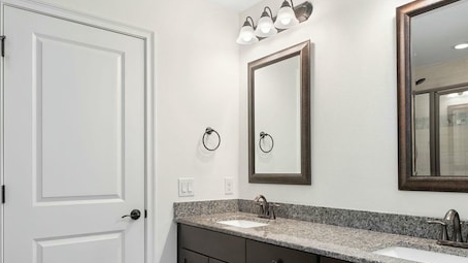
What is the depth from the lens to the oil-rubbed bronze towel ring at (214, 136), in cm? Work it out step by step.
Opposite edges: (210, 127), (210, 151)
Physical span across the view ≈ 17.7 cm
Span in the image = 151 - 127 = 24 px
Focal length ≈ 360 px
Distance = focal length × physical span / span in the image = 360 × 17.7 / 24 = 265.5 cm
